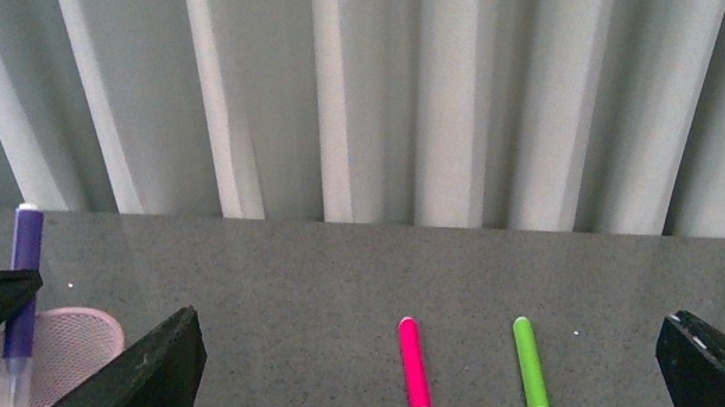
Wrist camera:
**Question:** If I tell a helper to swap the pink pen located at (410,347) with the purple pen located at (14,384), in which direction would they carry the purple pen located at (14,384) across the image, left or right?
**Answer:** Right

**Question:** One statement says the purple pen located at (14,384) is right of the image centre; another says it is left. Which should be accepted, the first or the second?
**Answer:** The second

